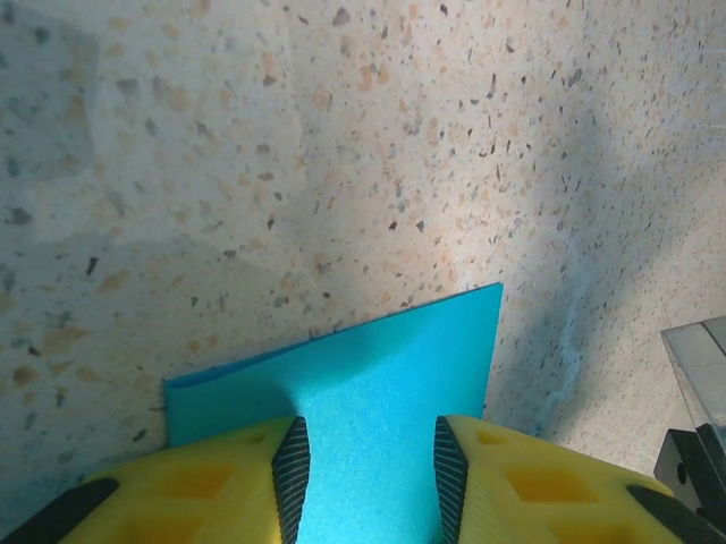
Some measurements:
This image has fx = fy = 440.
Calculate the distance from the point at (656, 364) to the point at (588, 409). Report lengths in centimeters.
Answer:
9.3cm
What's the distance to the point at (588, 409) from the camera position? Report lengths in centimeters.
Answer:
21.0cm
Please determine whether the point at (656, 364) is closer to the camera than the point at (648, 84). Yes or no?
Answer:
No
distance camera the point at (357, 160)
Report lengths in centimeters.
Answer:
8.4cm
